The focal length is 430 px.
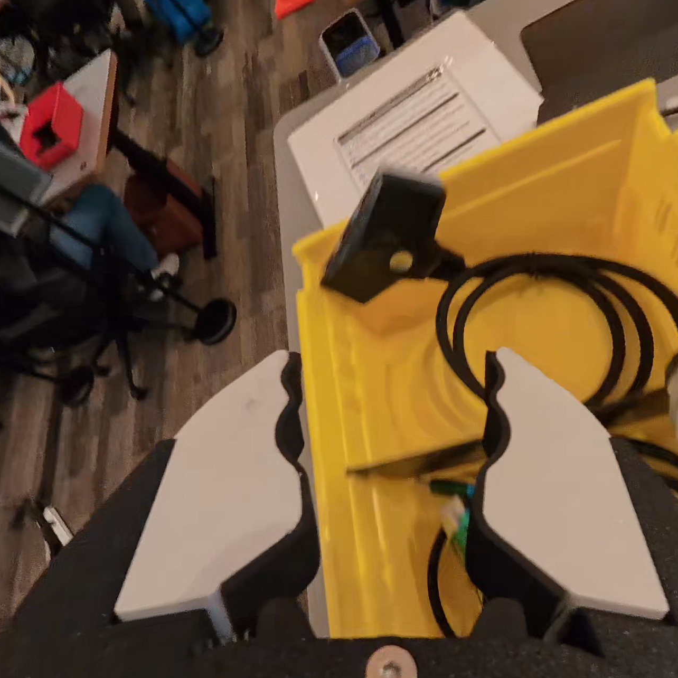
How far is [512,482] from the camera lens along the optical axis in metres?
0.074

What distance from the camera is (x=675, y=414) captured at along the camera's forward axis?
0.175 metres

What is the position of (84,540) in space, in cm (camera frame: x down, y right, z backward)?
(3.3, -4.1, -7.2)

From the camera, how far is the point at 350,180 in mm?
438

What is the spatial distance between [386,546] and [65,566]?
0.640 ft

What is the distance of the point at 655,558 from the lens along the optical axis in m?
0.057

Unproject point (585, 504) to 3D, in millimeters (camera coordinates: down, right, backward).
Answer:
(29, 44, -68)

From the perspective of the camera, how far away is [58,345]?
6.787 ft

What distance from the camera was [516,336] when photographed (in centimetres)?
28.9

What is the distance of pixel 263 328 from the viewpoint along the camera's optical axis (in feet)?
6.703

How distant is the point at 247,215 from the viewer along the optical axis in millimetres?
2431

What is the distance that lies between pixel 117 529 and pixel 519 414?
81 mm

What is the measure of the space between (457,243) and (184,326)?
2.161 metres

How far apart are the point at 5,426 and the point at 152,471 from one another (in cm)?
327.2

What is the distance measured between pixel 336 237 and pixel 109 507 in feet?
0.714

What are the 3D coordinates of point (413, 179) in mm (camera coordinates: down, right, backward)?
(-72, 36, -201)

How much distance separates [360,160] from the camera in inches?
17.39
